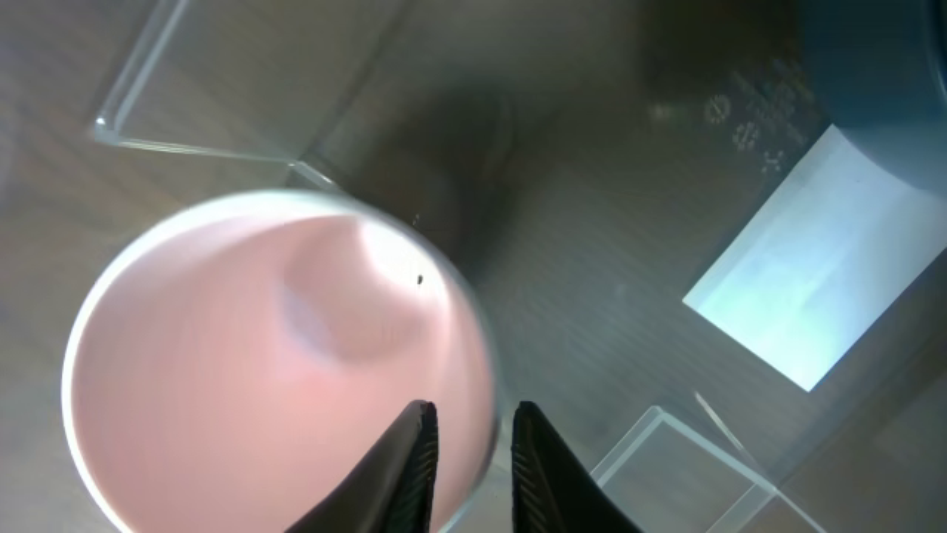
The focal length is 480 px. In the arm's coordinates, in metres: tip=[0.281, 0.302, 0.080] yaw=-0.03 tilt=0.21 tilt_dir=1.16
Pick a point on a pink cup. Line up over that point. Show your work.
Pink cup: at (346, 327)
Where the gripper would land: (451, 301)
Gap right in the image ≈ -0.034 m
Gap up in the image ≈ 0.001 m
Image right, in the arm's axes = (cos(yaw), sin(yaw)) = (cos(-0.03), sin(-0.03)) = (1.000, -0.030)
Image up, in the arm's axes = (-sin(yaw), cos(yaw)) = (0.030, 1.000)
Move = gap right × image right + gap up × image up = -0.034 × (1.000, -0.030) + 0.001 × (0.030, 1.000) = (-0.034, 0.002) m
Target = tip + move = (0.281, 0.302) + (-0.034, 0.002) = (0.247, 0.304) m
Distance to move = √((-0.034)² + 0.002²) = 0.034 m
Already lined up (within 0.02 m)? 0.034 ≥ 0.02, so no
